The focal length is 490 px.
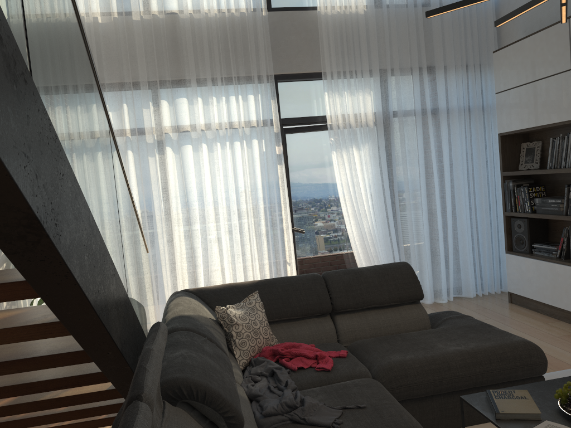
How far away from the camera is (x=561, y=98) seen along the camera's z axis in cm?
398

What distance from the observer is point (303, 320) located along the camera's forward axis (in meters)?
3.22

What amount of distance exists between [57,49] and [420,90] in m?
4.35

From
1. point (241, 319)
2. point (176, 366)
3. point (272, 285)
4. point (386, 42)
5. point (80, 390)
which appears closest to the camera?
point (176, 366)

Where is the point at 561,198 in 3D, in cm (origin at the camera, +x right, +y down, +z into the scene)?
(235, -13, 421)

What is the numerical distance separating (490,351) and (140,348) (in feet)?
6.01

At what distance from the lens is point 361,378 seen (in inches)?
99.6

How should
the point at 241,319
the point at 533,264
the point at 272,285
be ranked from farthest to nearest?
the point at 533,264
the point at 272,285
the point at 241,319

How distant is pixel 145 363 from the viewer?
4.07ft

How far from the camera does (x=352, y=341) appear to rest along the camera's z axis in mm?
3179

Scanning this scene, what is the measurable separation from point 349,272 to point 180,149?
7.22ft

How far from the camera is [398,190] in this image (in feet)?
16.9

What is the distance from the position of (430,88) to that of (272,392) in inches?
154

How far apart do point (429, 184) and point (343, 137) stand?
41.9 inches

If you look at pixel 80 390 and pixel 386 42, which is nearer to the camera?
pixel 80 390

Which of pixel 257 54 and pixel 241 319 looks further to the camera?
pixel 257 54

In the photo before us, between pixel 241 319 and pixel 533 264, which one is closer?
pixel 241 319

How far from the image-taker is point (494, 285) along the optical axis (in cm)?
538

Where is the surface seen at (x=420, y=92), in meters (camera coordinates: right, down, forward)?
(1.40, -1.26, 5.12)

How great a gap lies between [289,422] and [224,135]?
3.15 metres

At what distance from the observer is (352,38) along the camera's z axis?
15.9 ft

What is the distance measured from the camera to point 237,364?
8.92 ft

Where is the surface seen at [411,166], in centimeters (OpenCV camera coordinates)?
(129, -49, 506)
